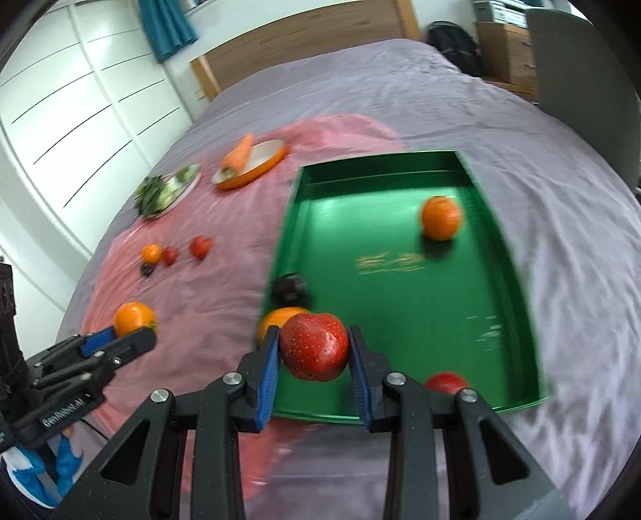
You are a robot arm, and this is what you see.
[INFO] grip width for the red strawberry: 30 mm.
